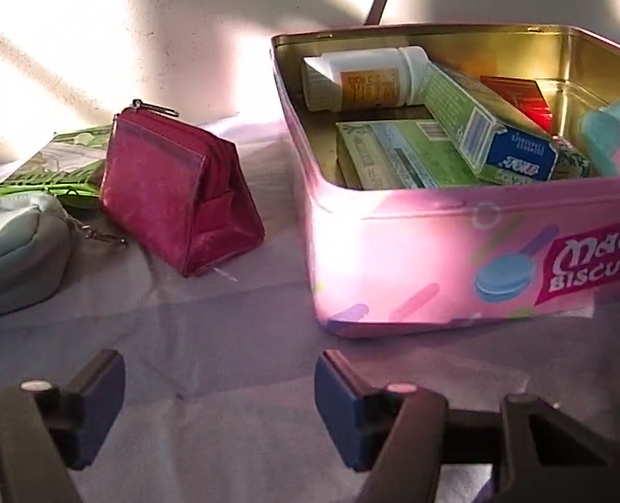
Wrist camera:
(1) What's the distance from my viewpoint to the white pill bottle near [361, 78]? Give it in millimetres. A rough figure will do. Digits only.
Solution: 437
(2) What's the distance from my viewpoint to the green packet near [53, 173]? Give it in millimetres. A rough figure will do. Digits only.
Solution: 343
(3) What's the distance from my viewpoint to the toothpaste box near [484, 121]? Give it in millimetres. A rough figure will do. Digits only.
Solution: 277
(4) What's the distance from my viewpoint to the pale checked cloth near [217, 321]? Give it in millimetres. A rough figure will do. Digits only.
Solution: 256
(5) What's the distance from my viewpoint to the red coin purse near [172, 195]? Give it in millimetres. A rough figure will do. Digits only.
Solution: 272
(6) What's the distance from my viewpoint to the green box near [395, 158]? Give it in millimetres. A rough figure will do. Digits only.
Solution: 324
(7) What's the depth to the pink biscuit tin near [425, 247]? Give it in millimetres. A rough figure will do. Digits only.
Solution: 218
(8) What depth does the camera see the spot at pixel [178, 412] at? Give it in millimetres. A rough figure will do. Digits only.
Solution: 212
